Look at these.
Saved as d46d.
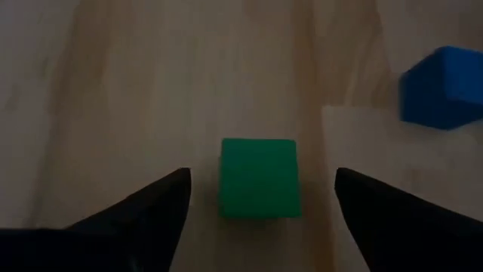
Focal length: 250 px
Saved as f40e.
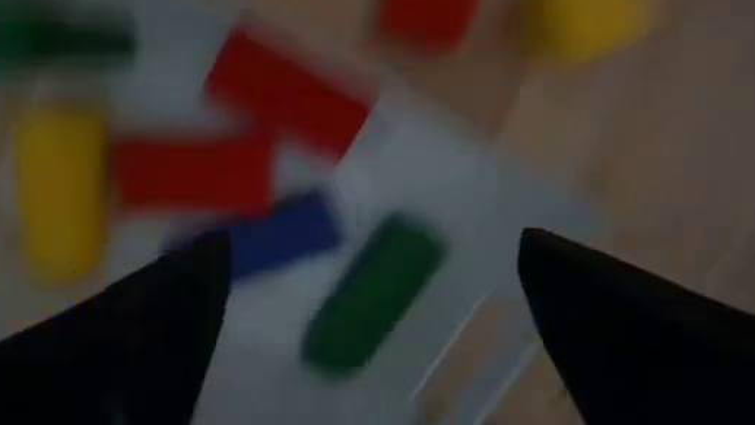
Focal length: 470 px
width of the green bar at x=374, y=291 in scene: 33 mm.
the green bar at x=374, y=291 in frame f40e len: 83 mm.
